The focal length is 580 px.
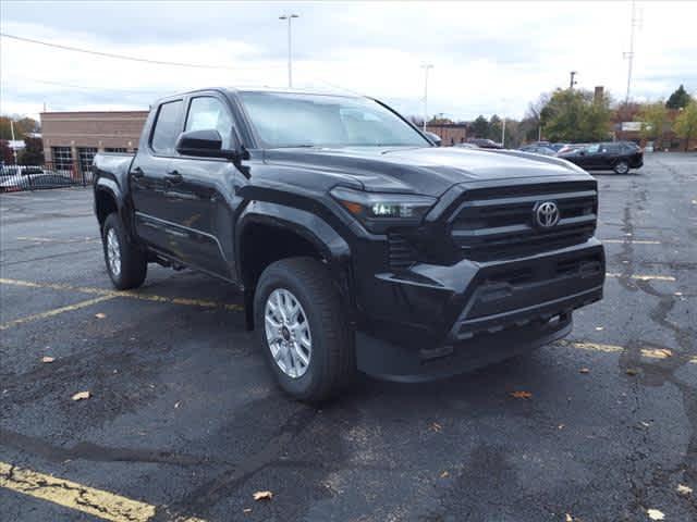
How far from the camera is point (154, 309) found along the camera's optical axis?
592 centimetres

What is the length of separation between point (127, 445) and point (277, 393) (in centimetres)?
100

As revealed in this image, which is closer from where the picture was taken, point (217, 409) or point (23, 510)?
point (23, 510)

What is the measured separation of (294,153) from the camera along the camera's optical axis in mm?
3740

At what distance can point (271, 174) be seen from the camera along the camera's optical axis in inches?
145

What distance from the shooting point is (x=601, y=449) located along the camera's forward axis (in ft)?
10.2

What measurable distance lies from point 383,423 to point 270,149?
195 centimetres

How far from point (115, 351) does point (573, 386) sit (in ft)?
11.5

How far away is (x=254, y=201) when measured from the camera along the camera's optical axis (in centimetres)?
378

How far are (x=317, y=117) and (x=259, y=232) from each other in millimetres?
1200

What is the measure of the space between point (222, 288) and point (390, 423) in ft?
12.2

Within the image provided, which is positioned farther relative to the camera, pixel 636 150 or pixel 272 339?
pixel 636 150

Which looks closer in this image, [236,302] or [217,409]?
[217,409]

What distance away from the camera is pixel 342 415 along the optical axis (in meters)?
3.55

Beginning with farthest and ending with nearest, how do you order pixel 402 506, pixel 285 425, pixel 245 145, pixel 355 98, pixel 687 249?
pixel 687 249, pixel 355 98, pixel 245 145, pixel 285 425, pixel 402 506

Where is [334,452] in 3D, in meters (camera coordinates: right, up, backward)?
(-0.07, -1.04, -3.14)

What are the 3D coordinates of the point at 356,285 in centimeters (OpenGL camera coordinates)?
(4, -13, -311)

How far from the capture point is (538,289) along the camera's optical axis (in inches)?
128

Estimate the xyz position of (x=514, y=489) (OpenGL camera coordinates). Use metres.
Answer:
(0.79, -1.09, -2.76)

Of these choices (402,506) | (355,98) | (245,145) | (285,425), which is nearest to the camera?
(402,506)

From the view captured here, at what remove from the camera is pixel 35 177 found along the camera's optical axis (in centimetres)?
2581

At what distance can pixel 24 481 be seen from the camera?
2.94 metres

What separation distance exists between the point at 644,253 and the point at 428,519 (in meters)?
6.96
